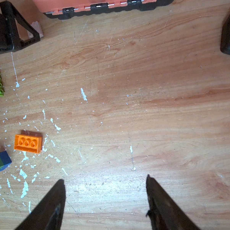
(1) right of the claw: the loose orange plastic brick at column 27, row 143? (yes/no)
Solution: No.
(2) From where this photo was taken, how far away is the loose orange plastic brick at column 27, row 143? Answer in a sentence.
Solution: That's 29.2 cm.
